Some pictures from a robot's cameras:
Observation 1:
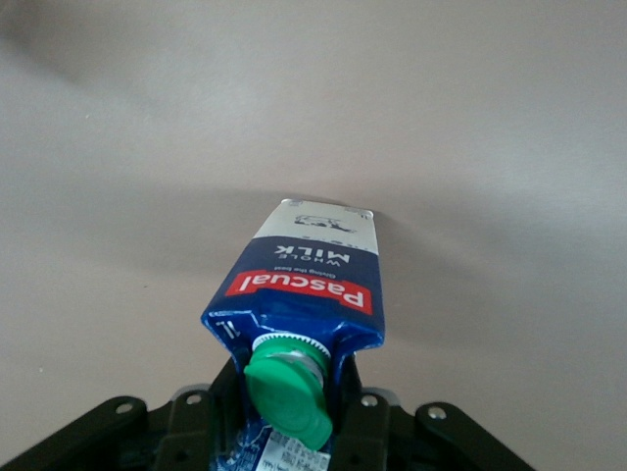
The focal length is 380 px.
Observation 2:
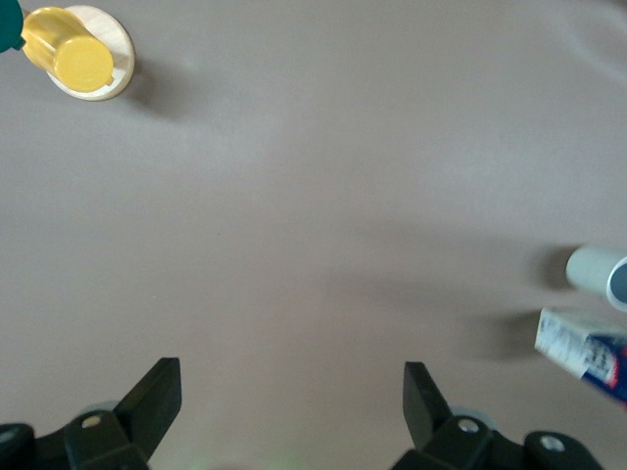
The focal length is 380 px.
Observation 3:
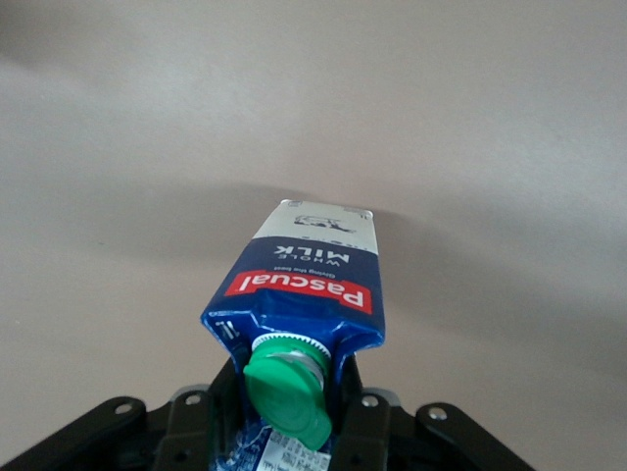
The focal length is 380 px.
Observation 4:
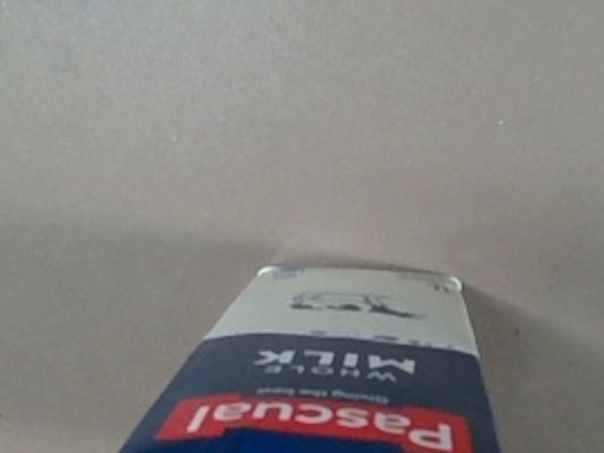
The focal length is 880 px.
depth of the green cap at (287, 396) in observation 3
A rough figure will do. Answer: ~12 cm.
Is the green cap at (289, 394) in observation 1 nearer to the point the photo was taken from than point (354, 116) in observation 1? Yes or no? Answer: Yes.
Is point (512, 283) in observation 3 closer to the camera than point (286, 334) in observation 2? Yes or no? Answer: Yes.
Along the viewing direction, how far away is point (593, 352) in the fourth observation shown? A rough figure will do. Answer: ~32 cm.
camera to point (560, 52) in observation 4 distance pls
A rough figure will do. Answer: ~30 cm.
